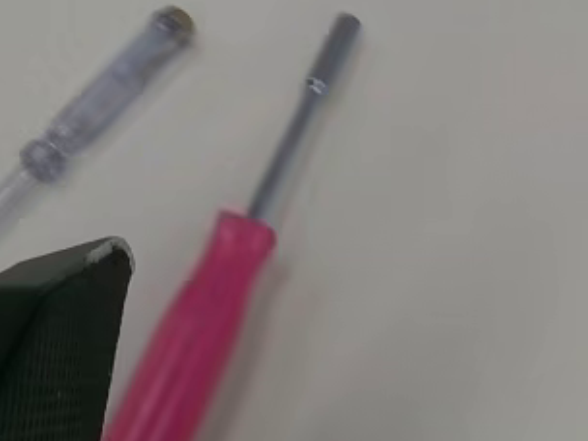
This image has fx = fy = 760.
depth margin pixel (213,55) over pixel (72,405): 16 cm
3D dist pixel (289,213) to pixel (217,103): 4 cm
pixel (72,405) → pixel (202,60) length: 18 cm
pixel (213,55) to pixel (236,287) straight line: 8 cm
